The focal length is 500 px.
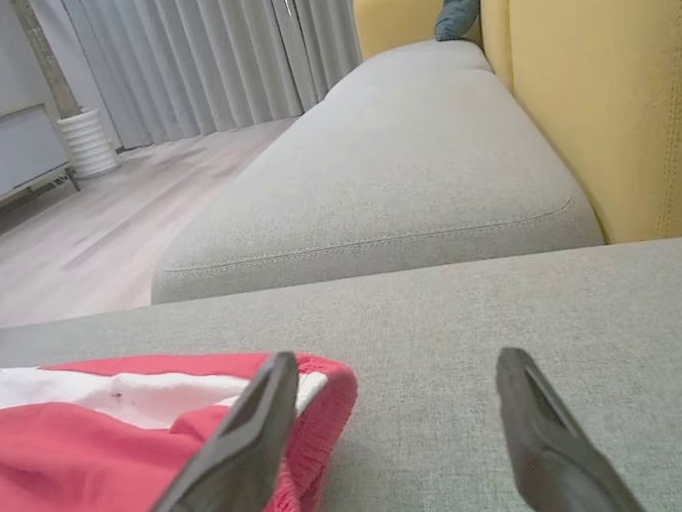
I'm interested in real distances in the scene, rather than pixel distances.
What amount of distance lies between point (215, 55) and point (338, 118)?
3.055 m

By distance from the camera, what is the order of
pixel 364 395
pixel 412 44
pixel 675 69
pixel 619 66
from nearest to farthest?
pixel 364 395 → pixel 675 69 → pixel 619 66 → pixel 412 44

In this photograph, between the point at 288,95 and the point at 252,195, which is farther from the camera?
the point at 288,95

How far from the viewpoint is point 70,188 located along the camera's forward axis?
3.254 meters

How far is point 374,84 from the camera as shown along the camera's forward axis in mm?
1527

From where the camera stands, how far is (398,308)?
0.326 meters

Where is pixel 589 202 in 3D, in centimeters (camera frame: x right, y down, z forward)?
(30.6, -6.7, 59.6)

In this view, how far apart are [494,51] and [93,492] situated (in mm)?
1806

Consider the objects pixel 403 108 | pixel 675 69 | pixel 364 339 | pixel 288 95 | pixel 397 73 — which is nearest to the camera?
pixel 364 339

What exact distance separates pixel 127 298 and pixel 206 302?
3.816 ft

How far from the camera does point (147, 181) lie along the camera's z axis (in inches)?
114.07

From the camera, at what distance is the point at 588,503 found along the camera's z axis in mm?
63

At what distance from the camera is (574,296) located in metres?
0.289

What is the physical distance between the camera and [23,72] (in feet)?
10.878

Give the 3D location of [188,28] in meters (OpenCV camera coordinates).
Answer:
(-1.036, -1.550, 3.757)

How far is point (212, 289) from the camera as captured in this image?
1.991 ft

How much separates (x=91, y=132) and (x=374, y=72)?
2270 mm

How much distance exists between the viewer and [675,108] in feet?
1.370

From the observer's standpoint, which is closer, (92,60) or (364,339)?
(364,339)

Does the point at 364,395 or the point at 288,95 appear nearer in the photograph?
the point at 364,395

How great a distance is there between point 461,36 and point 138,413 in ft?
7.607

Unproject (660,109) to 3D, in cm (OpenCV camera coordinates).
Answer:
(28.1, -13.0, 42.9)
